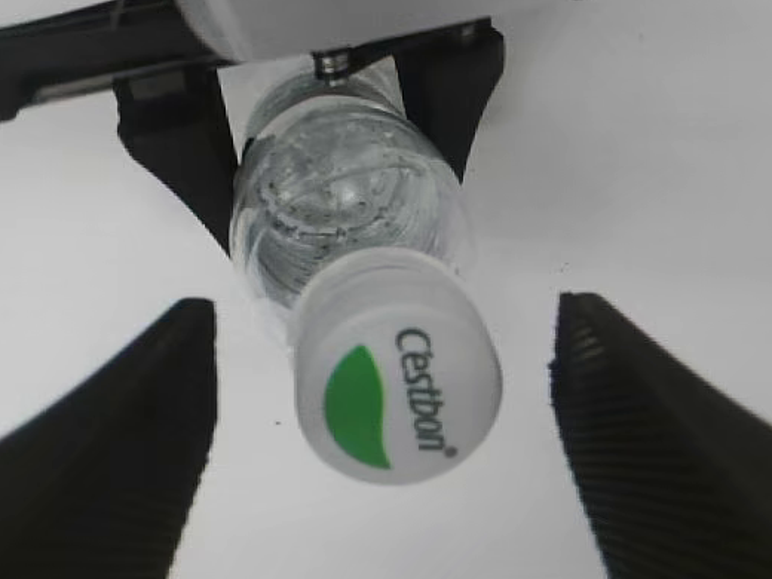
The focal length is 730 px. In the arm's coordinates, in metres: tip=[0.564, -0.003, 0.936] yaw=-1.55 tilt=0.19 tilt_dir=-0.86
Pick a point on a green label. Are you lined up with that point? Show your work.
Green label: pixel (357, 389)
Spot straight below the gripper: (391, 353)
Gap right in the image ≈ -0.008 m
Gap up in the image ≈ 0.003 m
Image right, in the arm's axes = (cos(yaw), sin(yaw)) = (cos(-1.55), sin(-1.55)) = (0.021, -1.000)
Image up, in the arm's axes = (-sin(yaw), cos(yaw)) = (1.000, 0.021)
Move = gap right × image right + gap up × image up = -0.008 × (0.021, -1.000) + 0.003 × (1.000, 0.021) = (0.003, 0.008) m
Target = tip + move = (0.564, -0.003) + (0.003, 0.008) = (0.567, 0.005) m
Distance to move = √(0.003² + 0.008²) = 0.009 m
Lined up (within 0.02 m)? 0.009 < 0.02, so yes
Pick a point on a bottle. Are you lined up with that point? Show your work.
Bottle: pixel (351, 238)
Spot straight below the gripper: (391, 353)
Gap right in the image ≈ -0.004 m
Gap up in the image ≈ 0.009 m
Image right, in the arm's axes = (cos(yaw), sin(yaw)) = (cos(-1.55), sin(-1.55)) = (0.021, -1.000)
Image up, in the arm's axes = (-sin(yaw), cos(yaw)) = (1.000, 0.021)
Move = gap right × image right + gap up × image up = -0.004 × (0.021, -1.000) + 0.009 × (1.000, 0.021) = (0.009, 0.004) m
Target = tip + move = (0.564, -0.003) + (0.009, 0.004) = (0.573, 0.001) m
Distance to move = √(0.009² + 0.004²) = 0.010 m
Lined up (within 0.02 m)? 0.010 < 0.02, so yes
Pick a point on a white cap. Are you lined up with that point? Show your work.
White cap: pixel (389, 339)
Spot straight below the gripper: (391, 353)
Gap right in the image ≈ -0.003 m
Gap up in the image ≈ 0.011 m
Image right, in the arm's axes = (cos(yaw), sin(yaw)) = (cos(-1.55), sin(-1.55)) = (0.021, -1.000)
Image up, in the arm's axes = (-sin(yaw), cos(yaw)) = (1.000, 0.021)
Move = gap right × image right + gap up × image up = -0.003 × (0.021, -1.000) + 0.011 × (1.000, 0.021) = (0.011, 0.003) m
Target = tip + move = (0.564, -0.003) + (0.011, 0.003) = (0.575, 0.000) m
Distance to move = √(0.011² + 0.003²) = 0.011 m
Lined up (within 0.02 m)? 0.011 < 0.02, so yes
